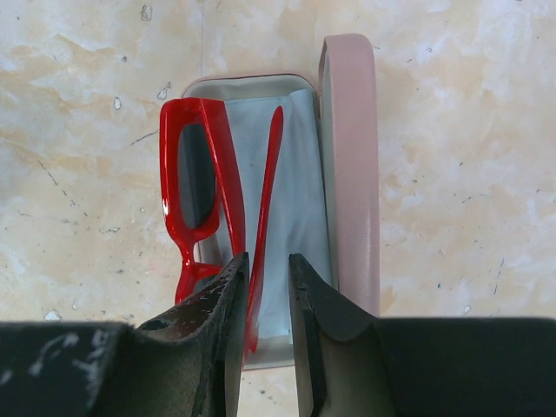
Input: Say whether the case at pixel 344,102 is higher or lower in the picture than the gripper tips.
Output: The case at pixel 344,102 is higher in the picture.
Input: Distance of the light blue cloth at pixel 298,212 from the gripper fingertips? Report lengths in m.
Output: Approximately 0.032 meters.
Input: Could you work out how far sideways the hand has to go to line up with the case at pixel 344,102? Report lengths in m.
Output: Just about 0.024 meters right.
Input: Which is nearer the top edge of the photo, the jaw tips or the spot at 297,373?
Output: The jaw tips are closer to the top edge than the spot at 297,373.
